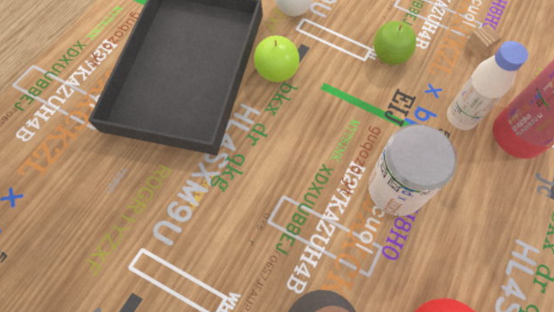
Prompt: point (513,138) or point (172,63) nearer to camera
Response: It's point (513,138).

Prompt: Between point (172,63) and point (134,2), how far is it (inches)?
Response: About 5.2 in, straight-line.

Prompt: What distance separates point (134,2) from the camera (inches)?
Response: Roughly 24.1 in.

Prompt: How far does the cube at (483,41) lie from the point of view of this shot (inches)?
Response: 20.7 in or so.

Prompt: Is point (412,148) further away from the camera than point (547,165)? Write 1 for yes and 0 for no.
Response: 0

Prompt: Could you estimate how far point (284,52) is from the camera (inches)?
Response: It's about 19.7 in away.

